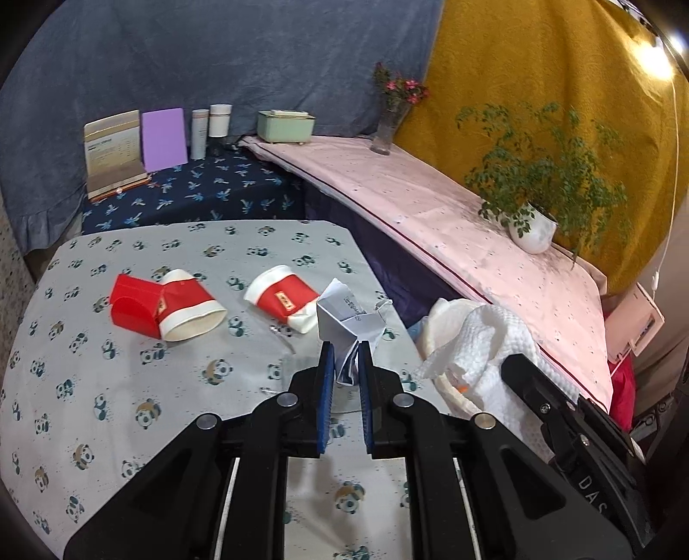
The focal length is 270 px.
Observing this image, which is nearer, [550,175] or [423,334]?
[423,334]

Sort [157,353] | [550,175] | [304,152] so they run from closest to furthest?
[157,353] < [550,175] < [304,152]

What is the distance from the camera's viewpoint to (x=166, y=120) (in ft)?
2.10

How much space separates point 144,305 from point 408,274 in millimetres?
656

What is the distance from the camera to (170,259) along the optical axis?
37.8 centimetres

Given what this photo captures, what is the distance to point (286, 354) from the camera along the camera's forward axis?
313 mm

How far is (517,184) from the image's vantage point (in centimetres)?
61.8

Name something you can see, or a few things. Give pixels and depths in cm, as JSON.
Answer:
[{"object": "table", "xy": [129, 388], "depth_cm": 21.2}, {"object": "potted plant", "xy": [534, 233], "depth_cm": 65.0}, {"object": "pink-covered ledge", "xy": [431, 207], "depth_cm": 71.9}]

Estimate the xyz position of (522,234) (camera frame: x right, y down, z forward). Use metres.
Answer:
(0.545, -0.142, 0.677)

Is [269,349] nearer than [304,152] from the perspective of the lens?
Yes

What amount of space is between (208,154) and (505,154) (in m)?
1.02

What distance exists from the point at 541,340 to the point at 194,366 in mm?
568

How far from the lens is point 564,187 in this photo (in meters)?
0.52

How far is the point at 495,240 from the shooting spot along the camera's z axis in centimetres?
69.0

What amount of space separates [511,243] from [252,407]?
83.1 centimetres

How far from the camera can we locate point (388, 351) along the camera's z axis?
34.8cm

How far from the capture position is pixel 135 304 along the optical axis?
252 millimetres

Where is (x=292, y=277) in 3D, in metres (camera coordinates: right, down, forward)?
(-0.073, -0.004, 0.361)
